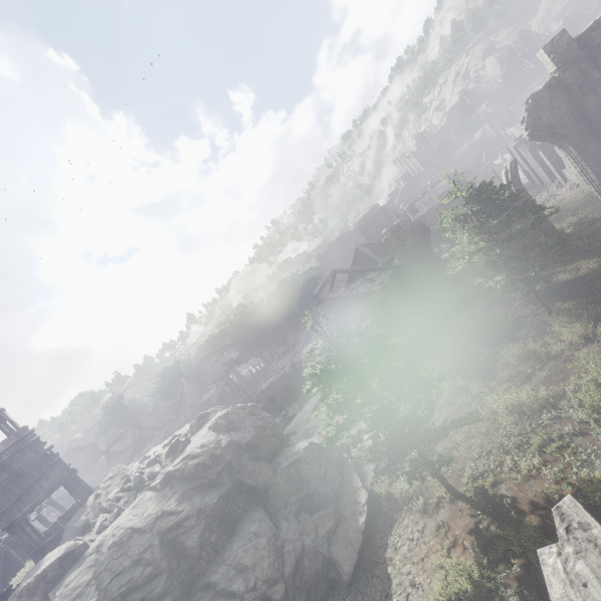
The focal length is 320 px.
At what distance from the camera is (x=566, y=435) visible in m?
10.4

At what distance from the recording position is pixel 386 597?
9.72m

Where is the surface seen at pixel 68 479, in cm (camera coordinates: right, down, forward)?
(-1397, 1086, 1917)

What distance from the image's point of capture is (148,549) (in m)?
11.6

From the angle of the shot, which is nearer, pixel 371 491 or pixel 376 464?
pixel 371 491

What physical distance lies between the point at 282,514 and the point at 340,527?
2.44 m

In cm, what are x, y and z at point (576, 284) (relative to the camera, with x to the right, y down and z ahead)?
(1509, -82, 1755)

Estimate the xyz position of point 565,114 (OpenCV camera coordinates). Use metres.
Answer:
(16.77, -11.76, 20.62)

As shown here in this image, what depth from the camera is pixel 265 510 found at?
13.5m

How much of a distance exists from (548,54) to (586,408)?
21.4 m

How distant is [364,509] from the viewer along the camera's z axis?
495 inches

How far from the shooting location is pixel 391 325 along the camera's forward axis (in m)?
24.2

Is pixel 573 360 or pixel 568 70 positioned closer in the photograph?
pixel 573 360

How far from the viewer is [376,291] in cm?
2390

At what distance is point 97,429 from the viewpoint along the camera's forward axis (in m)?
69.4

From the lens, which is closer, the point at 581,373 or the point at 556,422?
the point at 556,422

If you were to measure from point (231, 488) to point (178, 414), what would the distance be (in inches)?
1154

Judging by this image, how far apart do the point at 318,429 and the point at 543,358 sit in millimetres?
12274

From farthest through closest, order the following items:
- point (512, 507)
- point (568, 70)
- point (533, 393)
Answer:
point (568, 70) > point (533, 393) > point (512, 507)

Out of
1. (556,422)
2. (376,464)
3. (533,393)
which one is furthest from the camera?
(376,464)

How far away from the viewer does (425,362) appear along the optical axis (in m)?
21.5

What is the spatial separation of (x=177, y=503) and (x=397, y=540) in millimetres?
8627

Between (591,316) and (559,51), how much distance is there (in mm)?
16720
